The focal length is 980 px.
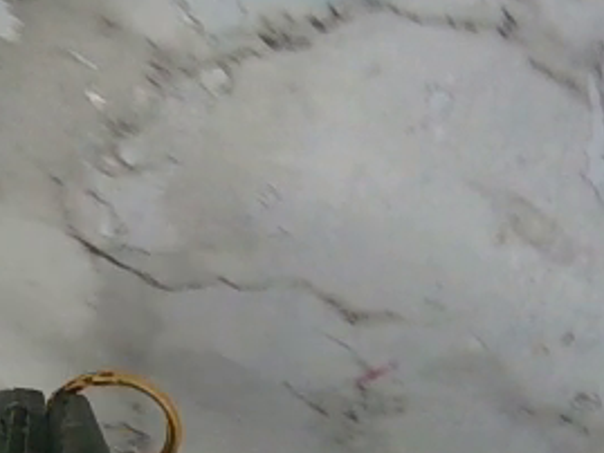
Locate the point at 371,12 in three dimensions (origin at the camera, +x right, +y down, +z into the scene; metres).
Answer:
(0.009, -0.031, 0.148)

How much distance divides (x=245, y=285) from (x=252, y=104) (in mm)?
30

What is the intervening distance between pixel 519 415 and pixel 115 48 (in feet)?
0.292

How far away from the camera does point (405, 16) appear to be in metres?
0.149

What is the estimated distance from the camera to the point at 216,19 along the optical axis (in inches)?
5.87

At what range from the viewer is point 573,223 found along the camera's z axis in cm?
15.8

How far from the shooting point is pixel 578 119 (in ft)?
0.502

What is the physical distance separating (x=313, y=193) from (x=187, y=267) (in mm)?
24

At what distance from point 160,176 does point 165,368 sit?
0.116ft

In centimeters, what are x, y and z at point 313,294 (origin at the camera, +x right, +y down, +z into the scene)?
(0.1, 1.1, 16.4)

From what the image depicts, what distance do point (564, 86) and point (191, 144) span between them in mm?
54

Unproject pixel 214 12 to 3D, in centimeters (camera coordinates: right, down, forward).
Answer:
(-1.4, -3.2, 14.9)

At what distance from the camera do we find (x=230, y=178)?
15.7 centimetres

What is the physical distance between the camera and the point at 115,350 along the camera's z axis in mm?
169

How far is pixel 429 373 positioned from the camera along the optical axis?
0.168m

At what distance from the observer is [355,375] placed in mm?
168

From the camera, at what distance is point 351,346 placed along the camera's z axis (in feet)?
0.547

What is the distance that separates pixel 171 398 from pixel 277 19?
0.068 meters
